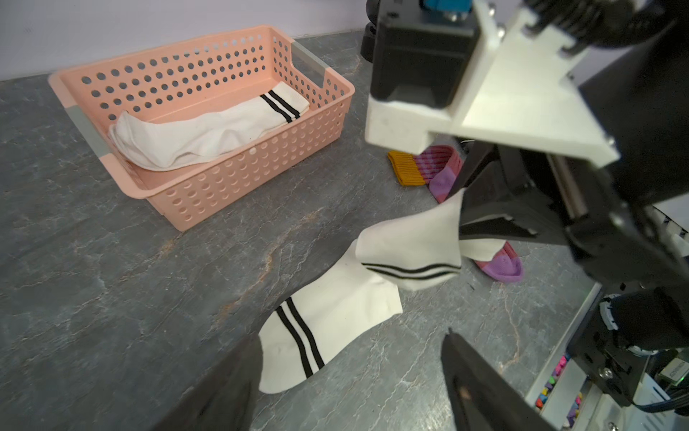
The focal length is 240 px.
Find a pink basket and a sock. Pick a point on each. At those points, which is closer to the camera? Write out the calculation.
Pink basket: pixel (178, 81), depth ≈ 35.9 cm
Sock: pixel (350, 300), depth ≈ 27.5 cm
Depths: 27.5 < 35.9
Closer: sock
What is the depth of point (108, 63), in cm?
29.5
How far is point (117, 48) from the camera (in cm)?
42.7
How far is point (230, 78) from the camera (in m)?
0.41
